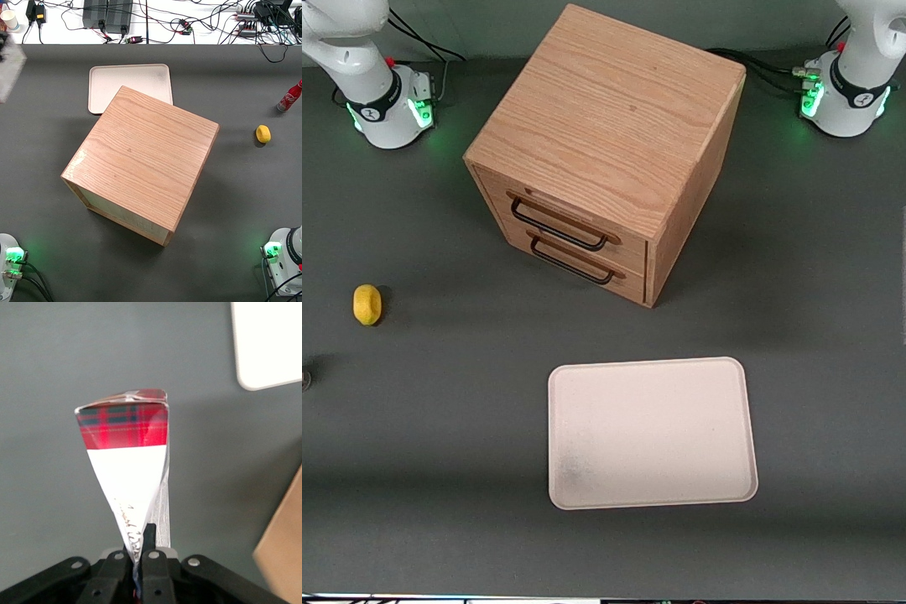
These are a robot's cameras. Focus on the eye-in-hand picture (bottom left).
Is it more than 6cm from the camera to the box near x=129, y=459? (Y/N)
Y
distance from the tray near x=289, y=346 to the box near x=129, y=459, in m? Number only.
0.464
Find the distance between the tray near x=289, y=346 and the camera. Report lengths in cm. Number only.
45.1
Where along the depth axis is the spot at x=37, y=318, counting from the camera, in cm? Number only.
43.2
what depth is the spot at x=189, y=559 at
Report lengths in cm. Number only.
10.9
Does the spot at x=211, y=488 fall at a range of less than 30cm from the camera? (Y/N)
N
